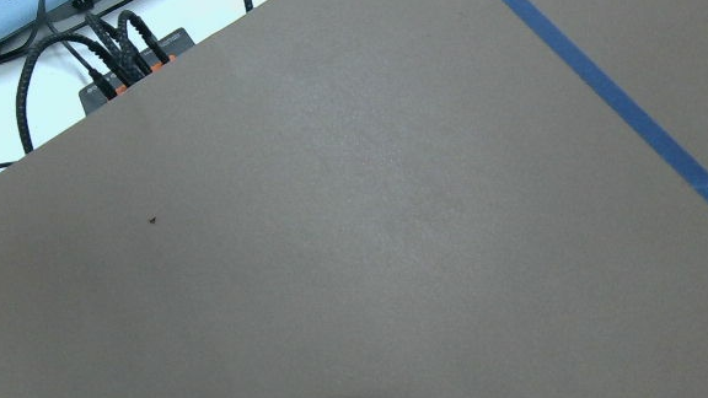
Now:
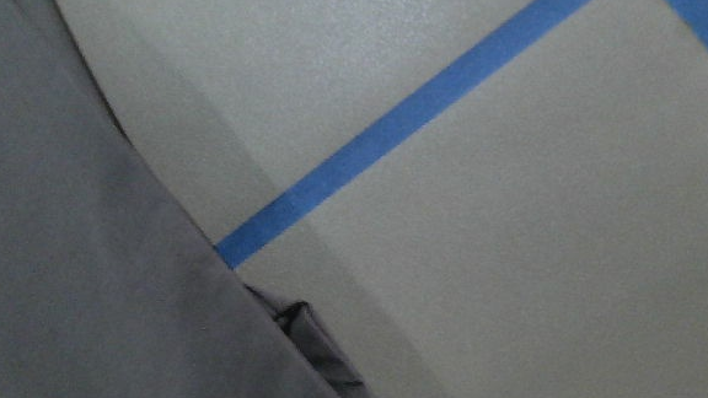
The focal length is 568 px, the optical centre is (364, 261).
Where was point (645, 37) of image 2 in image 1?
out of view
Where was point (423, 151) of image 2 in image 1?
out of view
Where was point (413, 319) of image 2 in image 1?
out of view
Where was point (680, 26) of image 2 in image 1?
out of view
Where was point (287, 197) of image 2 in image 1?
out of view
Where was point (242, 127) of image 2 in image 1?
out of view
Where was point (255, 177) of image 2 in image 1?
out of view
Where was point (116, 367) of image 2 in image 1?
out of view
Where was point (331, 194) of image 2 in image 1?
out of view
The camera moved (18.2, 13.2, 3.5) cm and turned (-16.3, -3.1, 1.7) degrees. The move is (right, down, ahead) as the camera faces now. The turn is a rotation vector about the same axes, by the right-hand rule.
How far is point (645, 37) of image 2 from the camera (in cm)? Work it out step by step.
Same point in image 1: out of view, so can't triangulate
Estimated depth ≈ 16.0 cm
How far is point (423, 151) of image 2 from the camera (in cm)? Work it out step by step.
Same point in image 1: out of view, so can't triangulate
Estimated depth ≈ 17.2 cm
